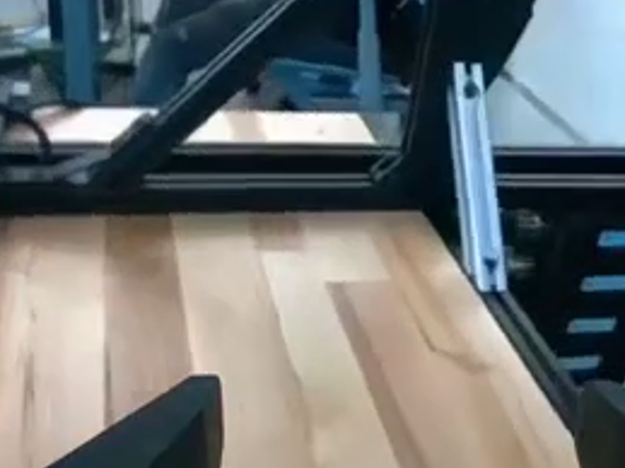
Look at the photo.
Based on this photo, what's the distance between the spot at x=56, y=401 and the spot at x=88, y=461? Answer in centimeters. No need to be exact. Somewhere around 32 cm.
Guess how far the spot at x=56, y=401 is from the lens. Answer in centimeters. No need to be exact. Roughly 37 cm from the viewpoint.
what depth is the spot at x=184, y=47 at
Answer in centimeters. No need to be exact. The camera is 205 cm from the spot at x=184, y=47.
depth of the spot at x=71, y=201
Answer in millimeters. It's roughly 515 mm from the lens.
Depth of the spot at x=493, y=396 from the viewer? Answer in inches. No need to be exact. Its depth is about 16 in.
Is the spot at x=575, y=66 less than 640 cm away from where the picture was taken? Yes.
